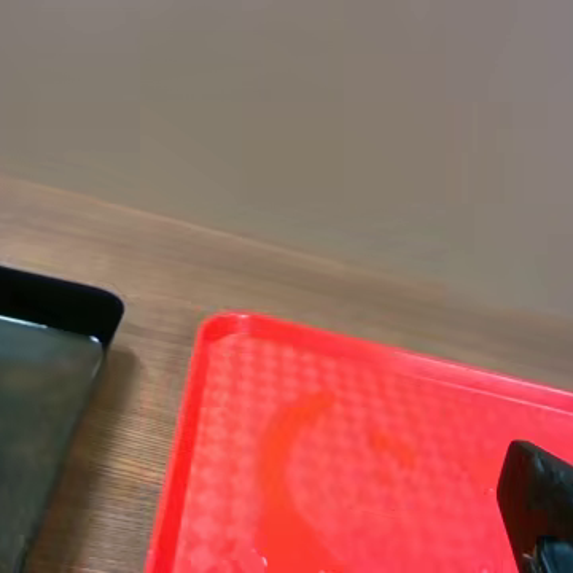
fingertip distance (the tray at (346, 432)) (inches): 11.4
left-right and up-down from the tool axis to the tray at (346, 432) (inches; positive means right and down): 2.9, 7.1
